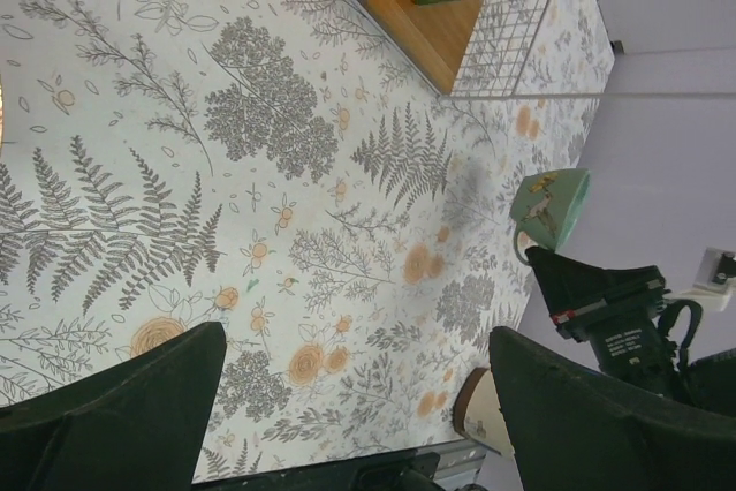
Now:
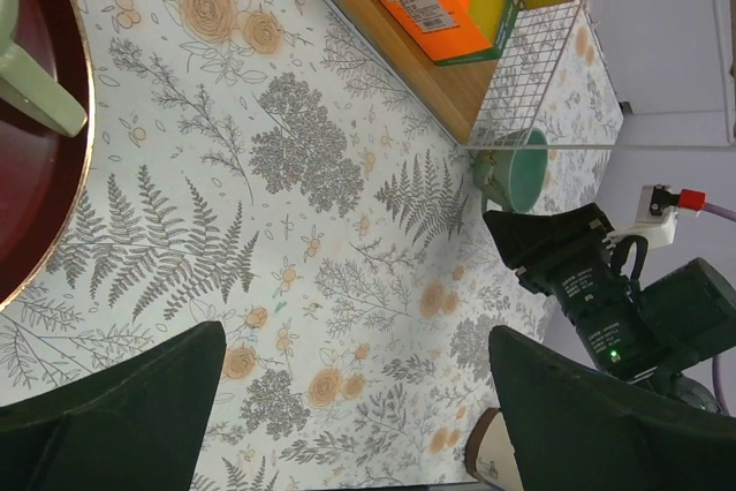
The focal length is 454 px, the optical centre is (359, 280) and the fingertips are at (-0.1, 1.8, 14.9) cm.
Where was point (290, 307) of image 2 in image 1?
[263, 284]
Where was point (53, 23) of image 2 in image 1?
out of view
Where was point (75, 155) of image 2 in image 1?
out of view
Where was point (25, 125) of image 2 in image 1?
out of view
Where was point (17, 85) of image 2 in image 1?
out of view
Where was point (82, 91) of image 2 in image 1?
out of view
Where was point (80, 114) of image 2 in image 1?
out of view
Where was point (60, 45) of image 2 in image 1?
out of view
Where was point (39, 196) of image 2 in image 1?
out of view
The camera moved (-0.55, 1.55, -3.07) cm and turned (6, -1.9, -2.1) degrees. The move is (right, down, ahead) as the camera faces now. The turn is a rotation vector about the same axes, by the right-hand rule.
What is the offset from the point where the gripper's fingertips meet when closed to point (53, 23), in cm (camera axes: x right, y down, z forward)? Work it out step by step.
Match in image 1: out of view, so can't triangulate
Estimated depth ≈ 22.4 cm
Right of the camera ≈ -15.4 cm
Down from the camera ≈ -12.9 cm
From the fingertips = (right, down, depth) - fingertips = (-15.4, -12.9, 22.4) - (-0.1, 1.8, 14.9) = (-15.3, -14.7, 7.5) cm
Would the fingertips close on that exact spot? no
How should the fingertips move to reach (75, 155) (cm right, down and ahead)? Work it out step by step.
Match in image 1: out of view, so can't triangulate
Estimated depth ≈ 23.8 cm
Right of the camera ≈ -15.1 cm
Down from the camera ≈ -6.7 cm
From the fingertips = (right, down, depth) - fingertips = (-15.1, -6.7, 23.8) - (-0.1, 1.8, 14.9) = (-15.0, -8.5, 8.9) cm
Would the fingertips close on that exact spot? no
